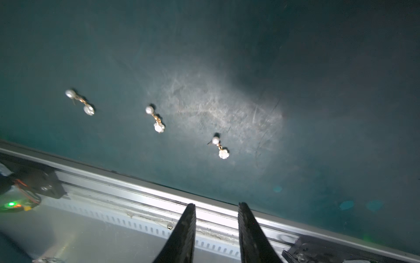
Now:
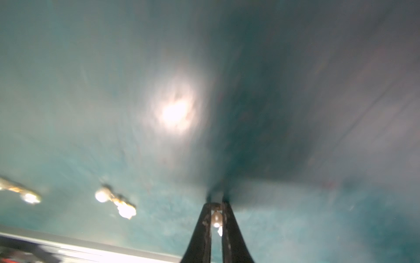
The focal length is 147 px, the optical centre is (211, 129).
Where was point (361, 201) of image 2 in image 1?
[296, 130]
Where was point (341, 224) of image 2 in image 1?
[286, 148]
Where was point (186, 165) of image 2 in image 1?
[207, 95]
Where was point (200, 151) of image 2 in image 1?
[218, 86]
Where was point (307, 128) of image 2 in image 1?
[272, 78]
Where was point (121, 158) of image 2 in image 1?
[169, 85]
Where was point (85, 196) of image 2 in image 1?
[129, 115]
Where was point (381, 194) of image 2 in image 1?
[305, 125]
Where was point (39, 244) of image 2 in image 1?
[59, 167]
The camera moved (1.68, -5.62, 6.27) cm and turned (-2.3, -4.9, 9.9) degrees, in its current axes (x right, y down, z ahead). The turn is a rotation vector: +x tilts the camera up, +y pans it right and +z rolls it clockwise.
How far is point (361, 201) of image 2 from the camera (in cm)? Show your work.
Match in image 1: (296, 130)
Lens distortion: small, but non-square pixels can throw off triangulation
Estimated depth ≈ 7.7 cm
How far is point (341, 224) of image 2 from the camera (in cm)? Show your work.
Match in image 1: (286, 148)
Lens distortion: small, but non-square pixels can throw off triangulation
Estimated depth ≈ 9.0 cm
